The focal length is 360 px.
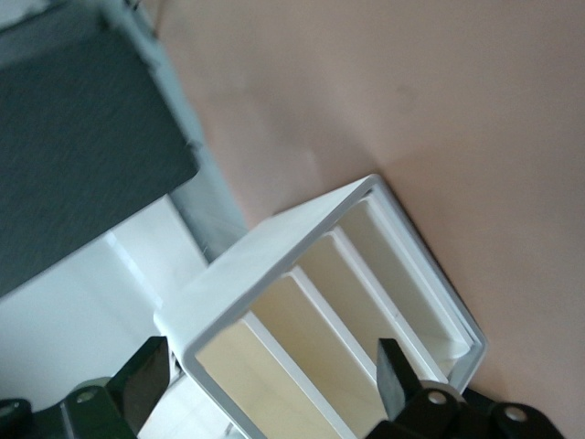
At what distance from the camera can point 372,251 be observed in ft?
1.584

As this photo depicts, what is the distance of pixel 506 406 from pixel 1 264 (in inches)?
114.60

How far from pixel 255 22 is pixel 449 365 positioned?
50.2 centimetres

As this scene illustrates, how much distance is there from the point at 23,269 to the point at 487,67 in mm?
2887

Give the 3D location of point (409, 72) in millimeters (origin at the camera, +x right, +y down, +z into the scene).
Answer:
(105, -138, 323)

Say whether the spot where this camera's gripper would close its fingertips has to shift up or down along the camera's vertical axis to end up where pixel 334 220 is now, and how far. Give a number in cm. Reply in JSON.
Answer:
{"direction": "up", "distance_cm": 6.5}

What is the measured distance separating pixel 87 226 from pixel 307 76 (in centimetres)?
259.8

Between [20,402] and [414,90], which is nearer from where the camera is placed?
[20,402]

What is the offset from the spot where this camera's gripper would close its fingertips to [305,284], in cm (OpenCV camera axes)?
(2.1, 0.1, 20.4)

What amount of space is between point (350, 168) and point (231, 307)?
242 mm

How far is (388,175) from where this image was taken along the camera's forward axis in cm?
41.8

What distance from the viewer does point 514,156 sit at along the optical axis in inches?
11.77

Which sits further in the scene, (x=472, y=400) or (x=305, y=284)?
(x=472, y=400)

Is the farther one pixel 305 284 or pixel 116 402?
pixel 305 284

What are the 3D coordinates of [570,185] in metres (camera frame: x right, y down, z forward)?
(0.220, -0.030, 0.280)

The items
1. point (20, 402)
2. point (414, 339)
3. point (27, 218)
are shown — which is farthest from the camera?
point (27, 218)

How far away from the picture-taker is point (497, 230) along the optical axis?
354mm

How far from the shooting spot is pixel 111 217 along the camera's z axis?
2.619 m

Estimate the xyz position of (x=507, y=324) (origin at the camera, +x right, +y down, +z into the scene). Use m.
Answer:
(0.254, 0.121, 0.420)

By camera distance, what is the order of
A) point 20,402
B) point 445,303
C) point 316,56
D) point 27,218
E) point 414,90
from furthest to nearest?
point 27,218
point 445,303
point 316,56
point 414,90
point 20,402

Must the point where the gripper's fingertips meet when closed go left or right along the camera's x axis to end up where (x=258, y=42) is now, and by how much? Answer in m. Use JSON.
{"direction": "left", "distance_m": 0.037}

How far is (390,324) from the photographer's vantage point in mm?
430

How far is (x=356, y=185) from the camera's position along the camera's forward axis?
0.415m

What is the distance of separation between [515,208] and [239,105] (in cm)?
41.7

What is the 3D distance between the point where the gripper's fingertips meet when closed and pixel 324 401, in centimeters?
22.9

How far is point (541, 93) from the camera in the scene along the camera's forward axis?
0.847 feet

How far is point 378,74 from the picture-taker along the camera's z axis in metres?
0.349
